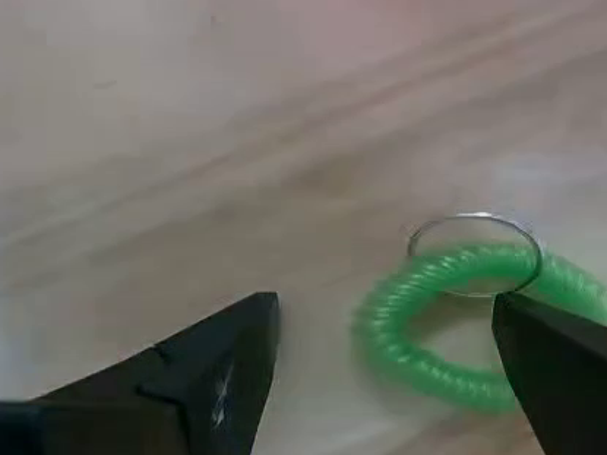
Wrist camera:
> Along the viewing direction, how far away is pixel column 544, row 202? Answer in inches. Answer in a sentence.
Along the camera's viewing axis, pixel column 544, row 202 is 4.7 inches out.
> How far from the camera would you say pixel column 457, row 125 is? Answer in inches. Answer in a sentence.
The camera is separated from pixel column 457, row 125 by 4.8 inches.
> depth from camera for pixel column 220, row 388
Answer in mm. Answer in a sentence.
The camera sees pixel column 220, row 388 at a depth of 77 millimeters.
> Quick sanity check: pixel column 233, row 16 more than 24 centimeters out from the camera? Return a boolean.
false
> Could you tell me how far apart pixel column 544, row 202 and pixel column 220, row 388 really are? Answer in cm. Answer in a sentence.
In the real scene, pixel column 544, row 202 and pixel column 220, row 388 are separated by 9.3 centimeters, point to point.
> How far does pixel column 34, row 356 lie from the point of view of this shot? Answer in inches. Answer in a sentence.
Measured from the camera, pixel column 34, row 356 is 4.4 inches away.
